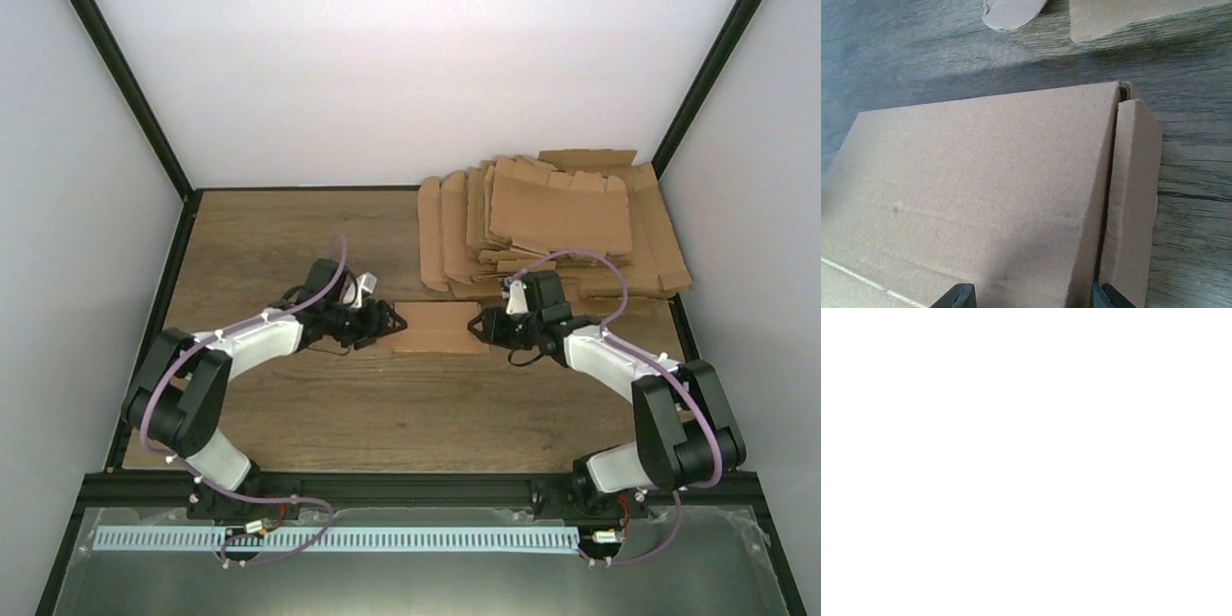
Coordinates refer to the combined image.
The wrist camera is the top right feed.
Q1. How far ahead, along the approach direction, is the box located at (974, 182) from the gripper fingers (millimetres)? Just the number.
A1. 36

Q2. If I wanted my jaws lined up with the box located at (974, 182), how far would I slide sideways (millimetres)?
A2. 22 to the left

